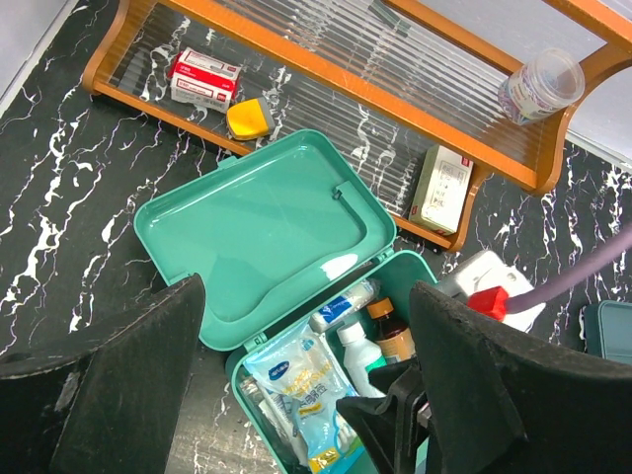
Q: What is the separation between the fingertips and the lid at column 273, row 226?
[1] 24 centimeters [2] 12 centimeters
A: 1
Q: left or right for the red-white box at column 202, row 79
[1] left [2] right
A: 1
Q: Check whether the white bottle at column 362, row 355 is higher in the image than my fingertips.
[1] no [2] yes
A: 1
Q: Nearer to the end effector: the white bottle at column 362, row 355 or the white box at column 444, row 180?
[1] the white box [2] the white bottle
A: 2
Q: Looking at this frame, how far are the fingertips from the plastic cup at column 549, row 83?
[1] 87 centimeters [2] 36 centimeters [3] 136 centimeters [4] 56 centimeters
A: 2
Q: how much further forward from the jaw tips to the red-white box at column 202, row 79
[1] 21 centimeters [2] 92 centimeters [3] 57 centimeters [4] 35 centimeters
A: 4
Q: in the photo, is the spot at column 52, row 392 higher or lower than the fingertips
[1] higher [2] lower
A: 2
